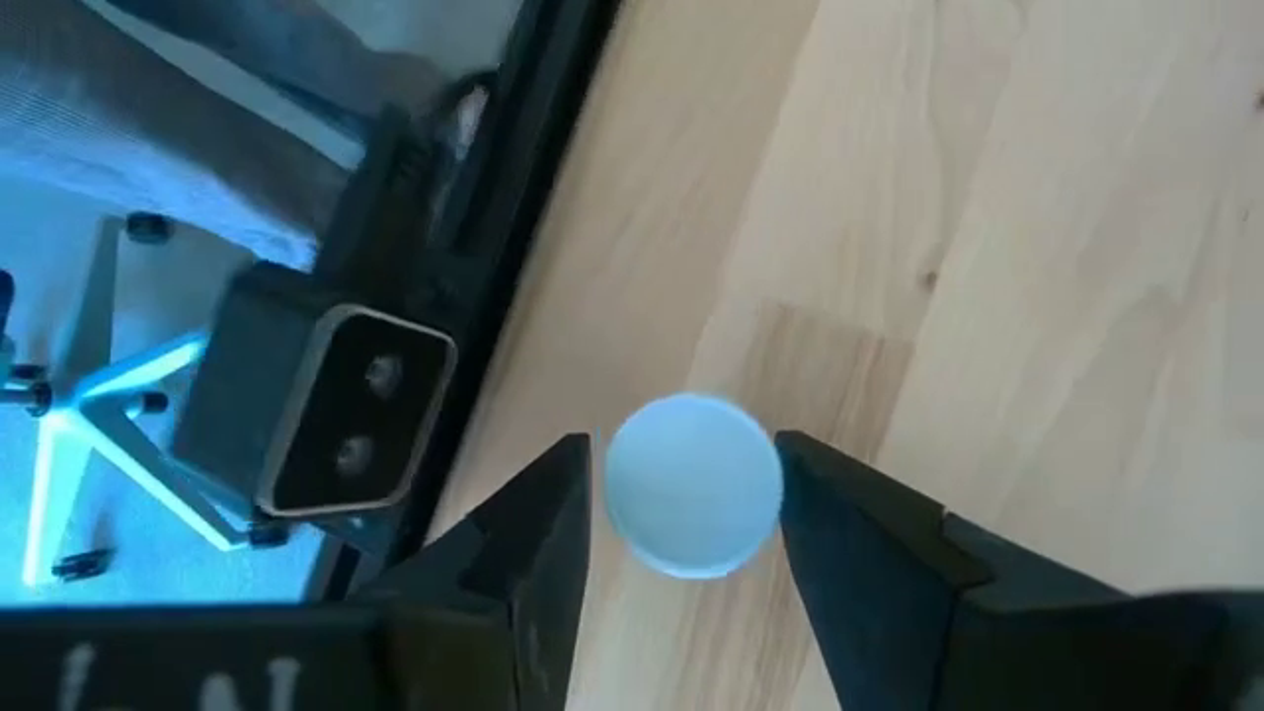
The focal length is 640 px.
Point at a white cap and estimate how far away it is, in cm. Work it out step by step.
Position in the image: (696, 486)
Endpoints: (694, 394), (694, 577)
Apparent size = 577 − 394 = 183 px
Physical size ≈ 2.7 cm
Depth = focal length × physical size ÷ apparent size = 640 × 2.7 ÷ 183 = 9.4 cm
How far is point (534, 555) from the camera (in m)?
0.07
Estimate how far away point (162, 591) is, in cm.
108.0
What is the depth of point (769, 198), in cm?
15.7
